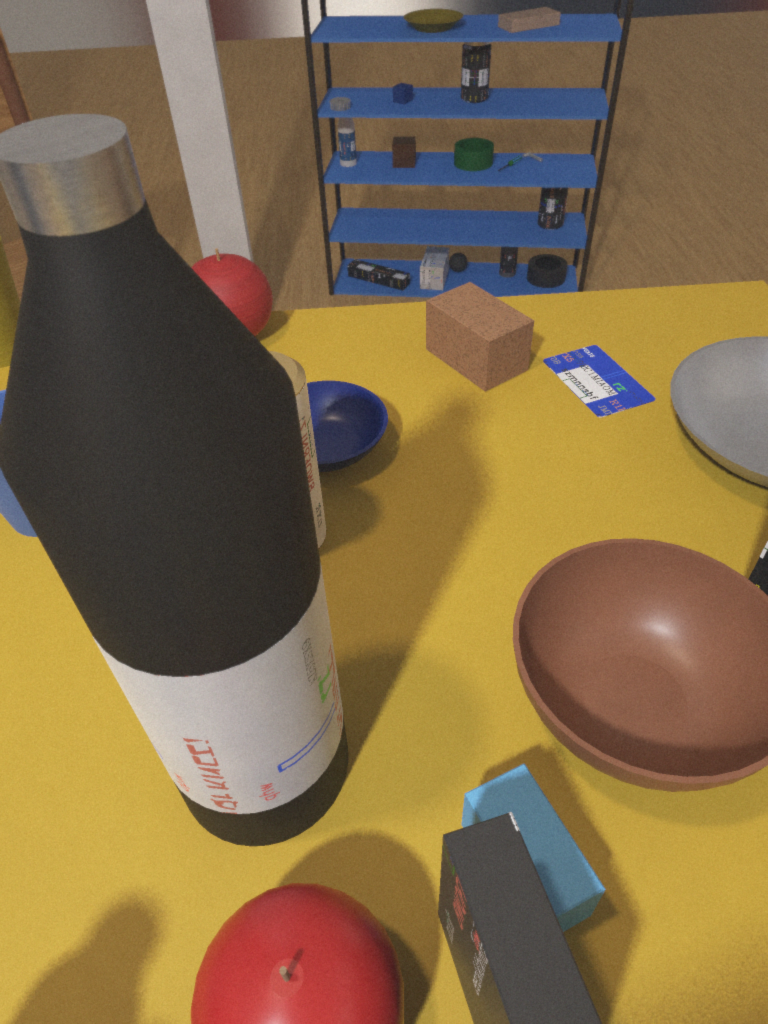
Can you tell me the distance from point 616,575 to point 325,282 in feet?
6.53

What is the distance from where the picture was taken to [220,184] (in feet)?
5.71

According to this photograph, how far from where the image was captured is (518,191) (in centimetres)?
264.9

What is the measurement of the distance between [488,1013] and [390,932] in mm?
78

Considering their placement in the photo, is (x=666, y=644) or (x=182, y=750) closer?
(x=182, y=750)

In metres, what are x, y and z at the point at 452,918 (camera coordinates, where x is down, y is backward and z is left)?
(0.162, -0.294, -0.027)

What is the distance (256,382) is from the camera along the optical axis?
207mm

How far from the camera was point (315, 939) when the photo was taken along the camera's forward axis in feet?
0.87

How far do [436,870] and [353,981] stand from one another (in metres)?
0.10

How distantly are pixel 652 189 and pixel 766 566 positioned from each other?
2.62 metres

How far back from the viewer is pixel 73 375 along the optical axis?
181 millimetres

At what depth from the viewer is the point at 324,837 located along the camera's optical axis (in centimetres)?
36.2

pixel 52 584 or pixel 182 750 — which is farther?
pixel 52 584

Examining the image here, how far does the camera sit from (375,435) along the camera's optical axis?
1.790 ft

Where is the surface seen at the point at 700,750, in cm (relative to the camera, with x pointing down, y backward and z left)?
(12.2, -37.7, -16.1)

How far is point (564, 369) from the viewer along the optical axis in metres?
0.62

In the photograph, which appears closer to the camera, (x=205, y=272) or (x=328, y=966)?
(x=328, y=966)
